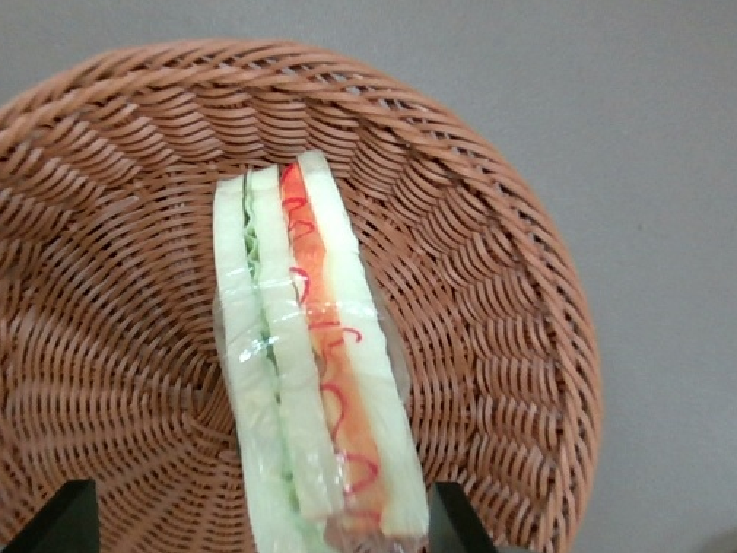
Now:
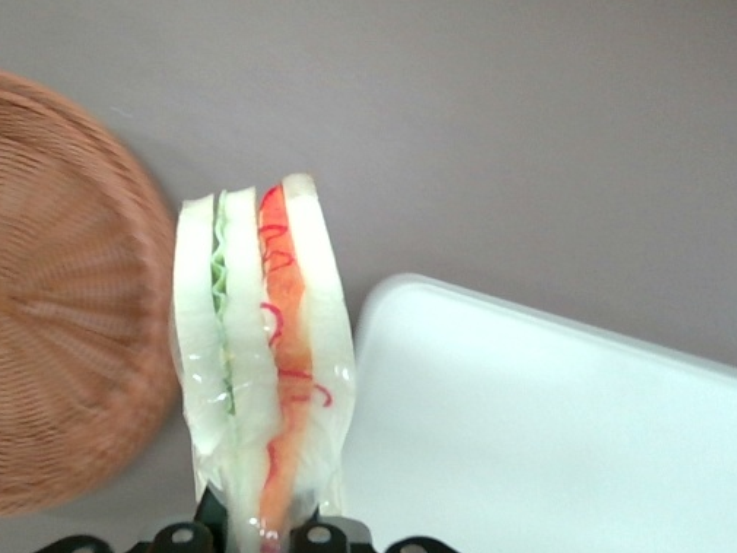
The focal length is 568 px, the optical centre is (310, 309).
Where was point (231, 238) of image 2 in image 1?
moved
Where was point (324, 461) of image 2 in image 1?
moved
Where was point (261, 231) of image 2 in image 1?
moved
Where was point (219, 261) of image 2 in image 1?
moved
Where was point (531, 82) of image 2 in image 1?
out of view
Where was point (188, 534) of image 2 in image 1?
on the gripper
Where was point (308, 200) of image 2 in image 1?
moved
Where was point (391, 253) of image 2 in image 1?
out of view
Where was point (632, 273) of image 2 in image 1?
out of view
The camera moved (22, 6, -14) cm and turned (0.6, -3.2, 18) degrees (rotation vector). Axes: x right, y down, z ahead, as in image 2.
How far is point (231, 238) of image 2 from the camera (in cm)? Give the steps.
Match in image 1: it moved, so can't triangulate
Depth by eye ≈ 16.0 cm
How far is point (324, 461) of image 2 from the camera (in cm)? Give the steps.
Match in image 1: it moved, so can't triangulate
Depth by eye ≈ 13.4 cm
